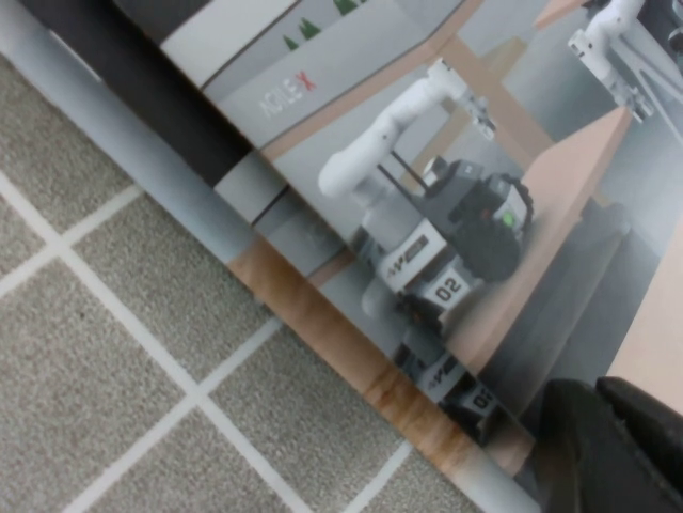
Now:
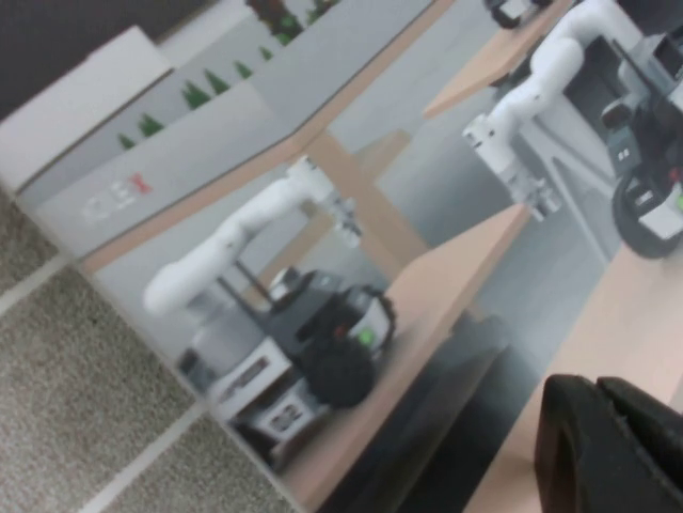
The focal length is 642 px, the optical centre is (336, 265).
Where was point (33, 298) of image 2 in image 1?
[20, 291]
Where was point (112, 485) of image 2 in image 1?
[101, 480]
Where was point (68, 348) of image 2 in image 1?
[56, 342]
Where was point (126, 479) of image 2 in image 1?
[115, 473]
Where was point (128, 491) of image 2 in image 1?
[117, 485]
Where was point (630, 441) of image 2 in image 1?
on the gripper
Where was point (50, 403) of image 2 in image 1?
[38, 397]
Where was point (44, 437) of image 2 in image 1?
[31, 431]
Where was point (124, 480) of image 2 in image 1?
[113, 474]
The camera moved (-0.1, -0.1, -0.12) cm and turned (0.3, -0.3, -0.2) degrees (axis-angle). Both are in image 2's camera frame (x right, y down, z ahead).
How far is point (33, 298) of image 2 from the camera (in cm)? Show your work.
Same point in image 1: (20, 291)
Lens distortion: small
With the camera's turn undone = (20, 291) rotated by (-0.3, 0.3, 0.2) degrees = (24, 293)
Parallax in x = 24 - 33 = -9 px, too small to triangulate
Estimated depth ~ 12.1 cm
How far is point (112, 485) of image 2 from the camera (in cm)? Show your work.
Same point in image 1: (101, 480)
Lens distortion: small
With the camera's turn undone = (101, 480) rotated by (-0.3, 0.3, 0.2) degrees = (104, 483)
Parallax in x = 104 - 112 = -8 px, too small to triangulate
Estimated depth ~ 11.9 cm
